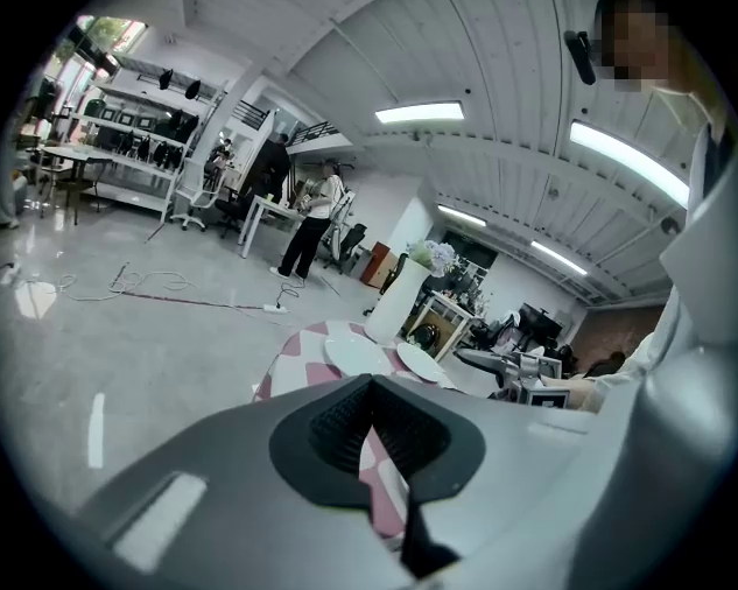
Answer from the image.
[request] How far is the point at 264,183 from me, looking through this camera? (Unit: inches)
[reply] 87.0 inches
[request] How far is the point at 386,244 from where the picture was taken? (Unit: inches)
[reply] 152.2 inches
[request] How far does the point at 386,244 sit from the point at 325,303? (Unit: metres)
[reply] 2.383 metres
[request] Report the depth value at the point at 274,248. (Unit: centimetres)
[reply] 278.1 centimetres
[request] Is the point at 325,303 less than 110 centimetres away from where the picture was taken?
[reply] no
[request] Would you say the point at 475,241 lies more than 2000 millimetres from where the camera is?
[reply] yes
